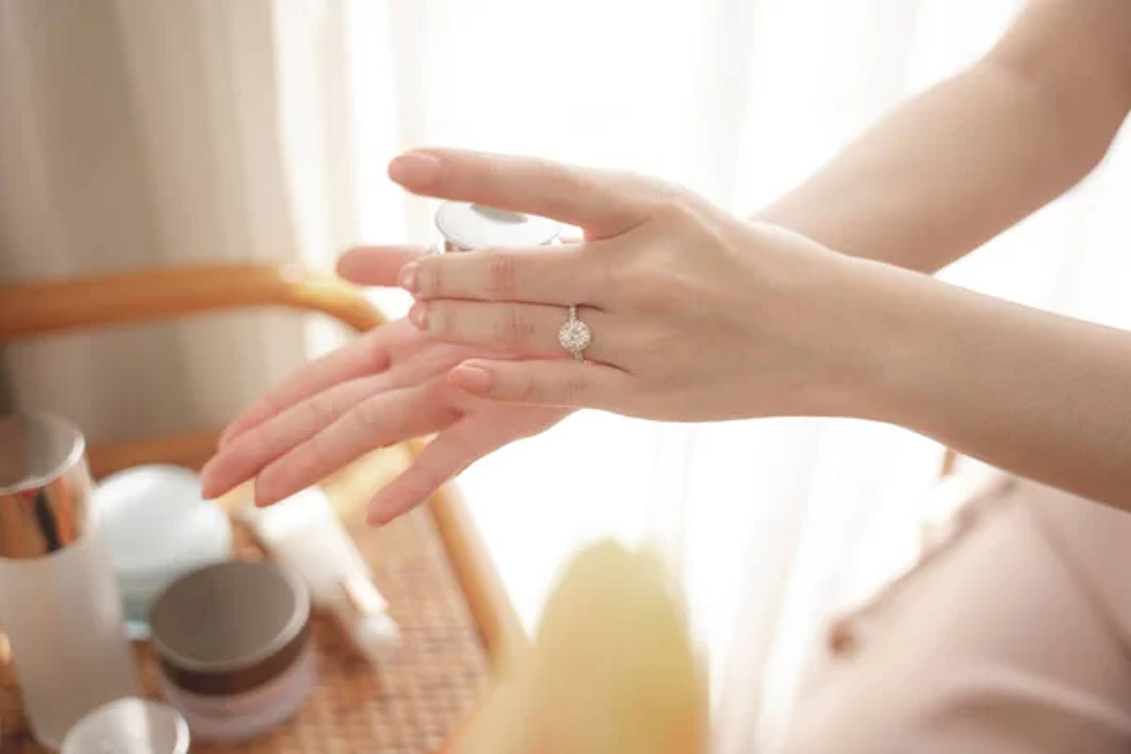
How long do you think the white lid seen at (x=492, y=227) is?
~4.4 cm
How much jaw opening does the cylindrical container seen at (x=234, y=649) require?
~7.1 cm
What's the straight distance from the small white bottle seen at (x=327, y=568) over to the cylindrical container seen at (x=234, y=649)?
~8.1 cm
